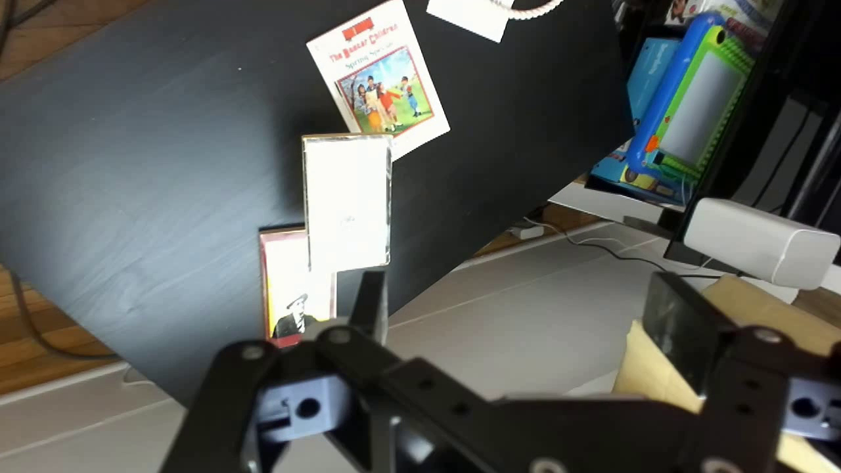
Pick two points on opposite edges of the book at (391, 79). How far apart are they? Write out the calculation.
Real size ~ 13.5 cm
Edges: (338, 106), (425, 63)
Apparent size = sqrt((425 - 338)**2 + (106 - 63)**2) = 97 px
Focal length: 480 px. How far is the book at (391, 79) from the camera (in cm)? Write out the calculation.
Distance = focal length * real size / apparent size = 480 * 13.5 / 97 = 66.8 cm
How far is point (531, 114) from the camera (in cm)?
79.1
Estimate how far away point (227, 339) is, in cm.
70.6
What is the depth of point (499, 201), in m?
0.827
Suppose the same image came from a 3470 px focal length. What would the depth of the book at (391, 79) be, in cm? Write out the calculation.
Distance = focal length * real size / apparent size = 3470 * 13.5 / 97 = 482.9 cm
